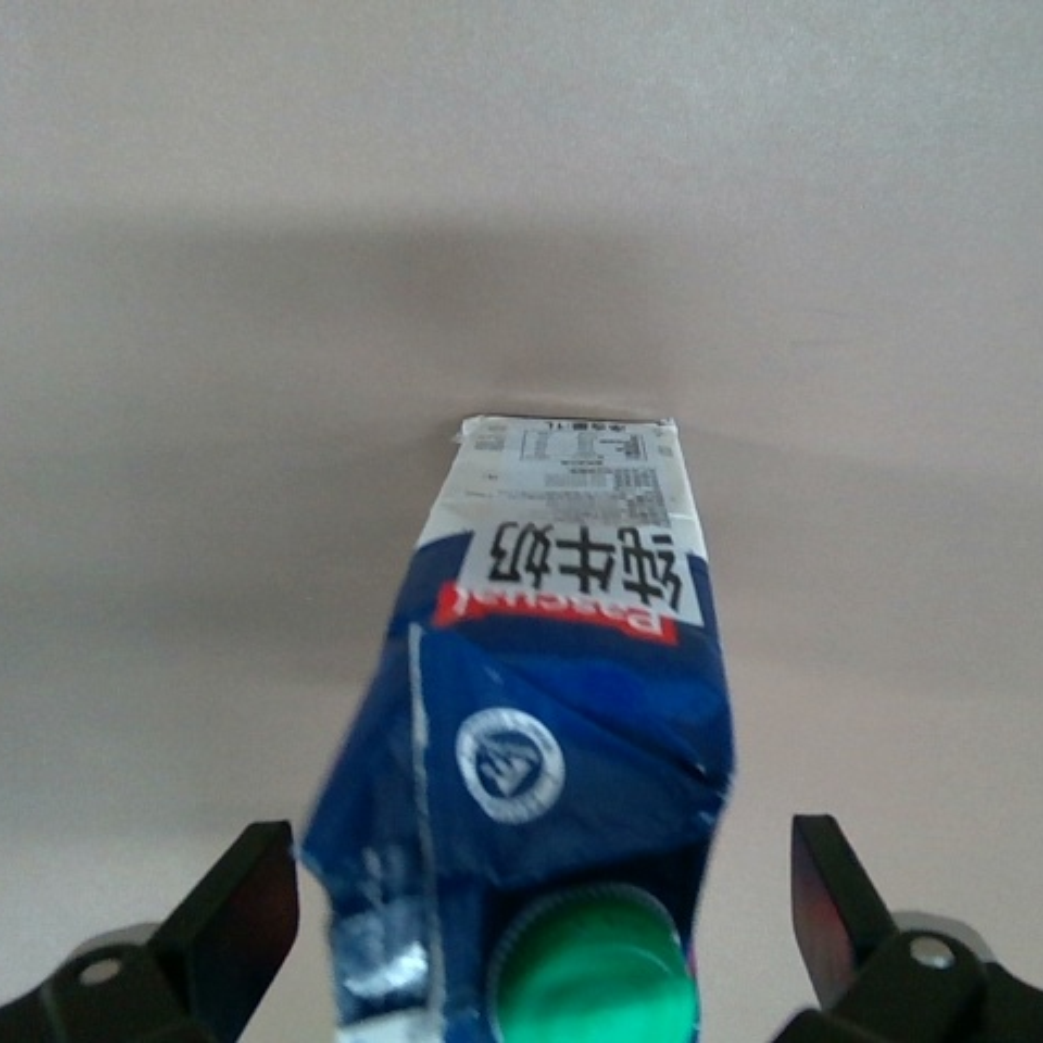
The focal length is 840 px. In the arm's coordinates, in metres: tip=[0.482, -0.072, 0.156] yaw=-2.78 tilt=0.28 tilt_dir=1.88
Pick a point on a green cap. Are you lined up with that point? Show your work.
Green cap: at (589, 978)
Spot straight below the gripper: (545, 831)
Offset right in the image ≈ 0.010 m
Offset up in the image ≈ 0.009 m (measured in the arm's xy plane; from this camera angle, the point appears below the landing spot)
Image right, in the arm's axes = (cos(yaw), sin(yaw)) = (cos(-2.78), sin(-2.78)) = (-0.935, -0.354)
Image up, in the arm's axes = (-sin(yaw), cos(yaw)) = (0.354, -0.935)
Move = offset right * image right + offset up * image up = 0.010 * (-0.935, -0.354) + 0.009 * (0.354, -0.935) = (-0.006, -0.012) m
New position = tip + move = (0.482, -0.072) + (-0.006, -0.012) = (0.476, -0.084) m
Length of the move = sqrt((-0.006)^2 + (-0.012)^2) = 0.013 m
Lined up (within 0.02 m)? 0.013 < 0.02, so yes
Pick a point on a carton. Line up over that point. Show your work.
Carton: at (563, 676)
Spot straight below the gripper: (545, 831)
Offset right in the image ≈ 0.005 m
Offset up in the image ≈ 0.039 m
Image right, in the arm's axes = (cos(yaw), sin(yaw)) = (cos(-2.78), sin(-2.78)) = (-0.935, -0.354)
Image up, in the arm's axes = (-sin(yaw), cos(yaw)) = (0.354, -0.935)
Move = offset right * image right + offset up * image up = 0.005 * (-0.935, -0.354) + 0.039 * (0.354, -0.935) = (0.009, -0.038) m
New position = tip + move = (0.482, -0.072) + (0.009, -0.038) = (0.491, -0.110) m
Length of the move = sqrt(0.009^2 + (-0.038)^2) = 0.039 m
Already lined up (within 0.02 m)? 0.039 >= 0.02, so no
